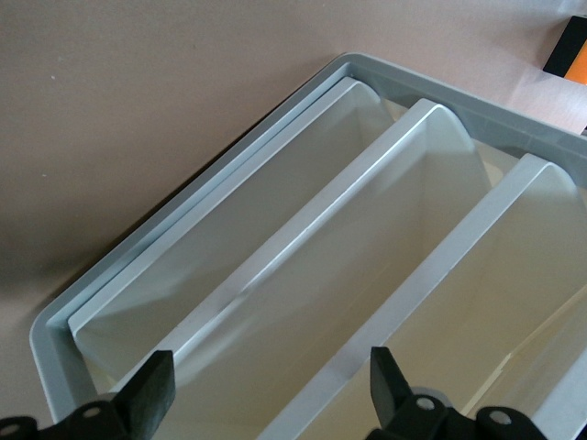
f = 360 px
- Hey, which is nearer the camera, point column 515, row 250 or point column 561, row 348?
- point column 561, row 348
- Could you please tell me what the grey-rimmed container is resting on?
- The grey-rimmed container is resting on a smooth, brownish surface.
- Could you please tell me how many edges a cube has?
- A cube has twelve edges.
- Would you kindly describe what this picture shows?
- The picture looks down on a grey-rimmed container split into white, slanted compartments, resting on a smooth brownish surface with black gripper parts at the bottom edge.
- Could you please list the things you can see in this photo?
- I can see a grey container with white bins or dividers inside, a black and orange object, a brownish surface and black gripper fingers.
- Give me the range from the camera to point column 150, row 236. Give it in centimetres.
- approximately 23.2 cm
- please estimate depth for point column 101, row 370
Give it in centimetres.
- approximately 21.4 cm
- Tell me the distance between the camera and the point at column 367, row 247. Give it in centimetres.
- approximately 25.9 cm
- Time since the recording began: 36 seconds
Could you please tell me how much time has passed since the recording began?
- 36 seconds have passed since the recording began.
